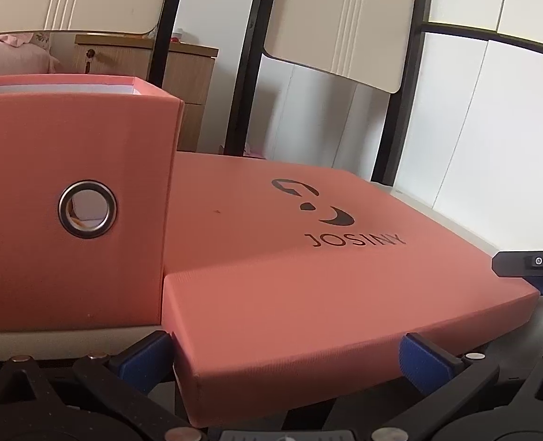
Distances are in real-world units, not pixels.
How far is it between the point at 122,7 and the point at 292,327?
476mm

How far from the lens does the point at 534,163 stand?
419mm

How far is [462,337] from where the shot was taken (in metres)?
0.184

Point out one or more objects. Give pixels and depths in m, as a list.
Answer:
- salmon-pink box lid marked JOSINY (290, 265): 0.205 m

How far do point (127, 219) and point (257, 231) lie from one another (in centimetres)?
9.8

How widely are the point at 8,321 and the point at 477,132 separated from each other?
0.647 metres

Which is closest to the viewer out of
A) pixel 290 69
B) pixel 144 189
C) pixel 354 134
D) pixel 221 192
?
pixel 144 189

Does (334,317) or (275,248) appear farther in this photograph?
(275,248)

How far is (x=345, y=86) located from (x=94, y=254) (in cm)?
82.7

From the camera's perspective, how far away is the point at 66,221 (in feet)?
0.495

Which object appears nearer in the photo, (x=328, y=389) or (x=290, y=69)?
(x=328, y=389)

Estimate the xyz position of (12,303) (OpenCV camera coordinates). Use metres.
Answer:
(-0.143, 0.042, 0.150)

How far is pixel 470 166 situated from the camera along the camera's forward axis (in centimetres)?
52.5

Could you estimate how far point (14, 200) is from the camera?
0.134m

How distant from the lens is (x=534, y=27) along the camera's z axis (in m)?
0.393

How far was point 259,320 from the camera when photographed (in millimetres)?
152

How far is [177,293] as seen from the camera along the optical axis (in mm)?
163

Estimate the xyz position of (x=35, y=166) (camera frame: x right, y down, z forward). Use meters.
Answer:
(-0.108, -0.027, 0.133)
